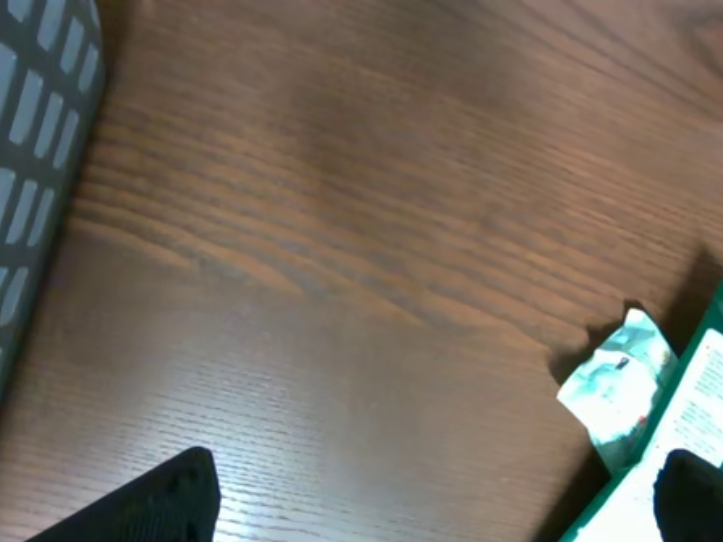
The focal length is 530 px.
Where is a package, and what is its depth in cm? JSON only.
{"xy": [610, 390], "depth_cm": 32.0}
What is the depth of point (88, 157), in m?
0.28
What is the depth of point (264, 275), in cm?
30.1
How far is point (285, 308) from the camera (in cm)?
30.3
